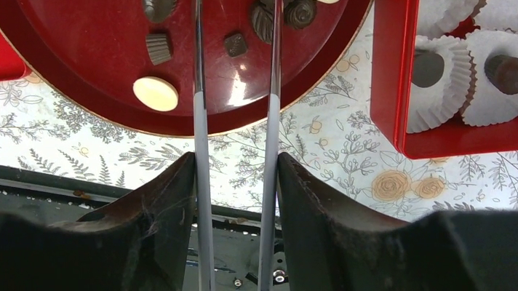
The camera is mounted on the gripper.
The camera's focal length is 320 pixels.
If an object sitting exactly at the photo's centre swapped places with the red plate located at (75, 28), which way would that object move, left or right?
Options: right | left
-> left
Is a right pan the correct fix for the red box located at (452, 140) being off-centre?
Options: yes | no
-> yes
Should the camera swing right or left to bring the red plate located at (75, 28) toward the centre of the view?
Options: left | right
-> left
